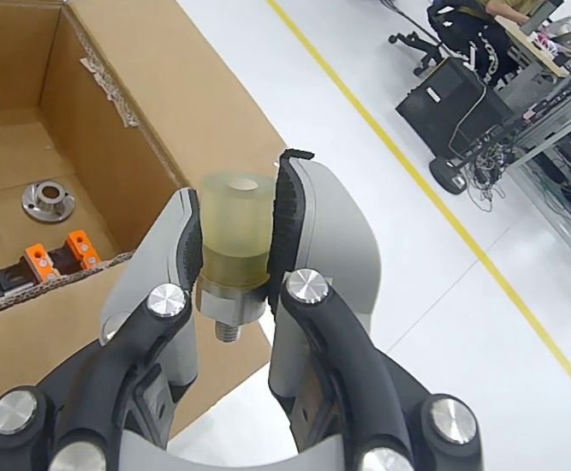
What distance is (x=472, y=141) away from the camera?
2.602m

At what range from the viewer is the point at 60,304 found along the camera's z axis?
0.261m

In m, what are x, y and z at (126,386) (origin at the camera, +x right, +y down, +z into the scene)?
(-0.027, 0.027, 0.072)

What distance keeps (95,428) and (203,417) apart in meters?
0.416

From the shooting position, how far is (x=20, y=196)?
1.394ft

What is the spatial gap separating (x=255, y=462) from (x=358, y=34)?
3.054 metres

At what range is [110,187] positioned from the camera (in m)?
0.440

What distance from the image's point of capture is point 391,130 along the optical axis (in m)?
2.431

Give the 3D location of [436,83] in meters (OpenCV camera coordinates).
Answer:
(0.932, -0.892, 2.572)

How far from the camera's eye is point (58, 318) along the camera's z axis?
25.8 centimetres

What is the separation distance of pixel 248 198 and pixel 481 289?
87.14 inches

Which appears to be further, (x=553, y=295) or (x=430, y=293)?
(x=553, y=295)

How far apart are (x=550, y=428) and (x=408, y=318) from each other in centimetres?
79.5

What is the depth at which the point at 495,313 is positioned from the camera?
6.794 ft

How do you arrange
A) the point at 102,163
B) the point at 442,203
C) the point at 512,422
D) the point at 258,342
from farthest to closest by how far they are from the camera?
1. the point at 442,203
2. the point at 512,422
3. the point at 102,163
4. the point at 258,342

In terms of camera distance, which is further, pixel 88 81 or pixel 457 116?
pixel 457 116

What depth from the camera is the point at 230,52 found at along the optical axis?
6.163 ft

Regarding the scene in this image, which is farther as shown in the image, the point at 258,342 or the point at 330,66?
the point at 330,66

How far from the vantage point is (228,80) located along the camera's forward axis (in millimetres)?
426

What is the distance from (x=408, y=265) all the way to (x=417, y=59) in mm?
2167

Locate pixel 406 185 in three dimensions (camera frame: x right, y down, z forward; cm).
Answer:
(61.0, -21.9, 220.4)

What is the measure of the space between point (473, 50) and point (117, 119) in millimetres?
3263

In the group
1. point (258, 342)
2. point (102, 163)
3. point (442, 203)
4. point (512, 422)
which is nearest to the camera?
point (258, 342)
